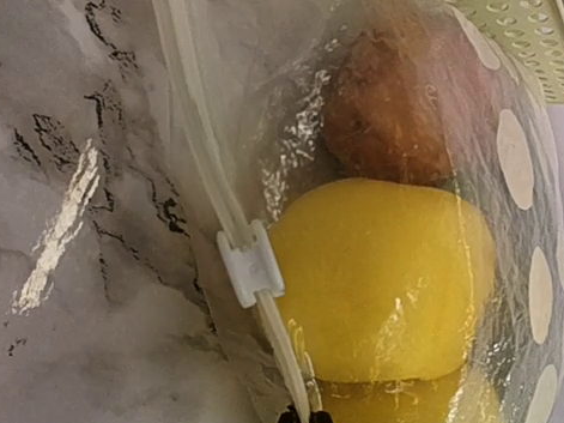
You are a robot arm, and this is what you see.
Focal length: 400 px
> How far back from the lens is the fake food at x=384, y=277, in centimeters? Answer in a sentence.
It's roughly 8.3 centimeters from the lens.
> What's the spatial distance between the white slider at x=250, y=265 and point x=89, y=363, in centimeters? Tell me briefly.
Around 4.8 centimeters, point to point.
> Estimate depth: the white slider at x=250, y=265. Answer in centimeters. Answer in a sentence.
Its depth is about 8.1 centimeters.
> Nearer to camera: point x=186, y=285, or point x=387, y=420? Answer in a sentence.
Point x=387, y=420 is in front.
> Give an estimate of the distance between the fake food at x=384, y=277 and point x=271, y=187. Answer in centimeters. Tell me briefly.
Looks like 3.3 centimeters.
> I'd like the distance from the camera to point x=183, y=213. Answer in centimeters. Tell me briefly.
10.6 centimeters.
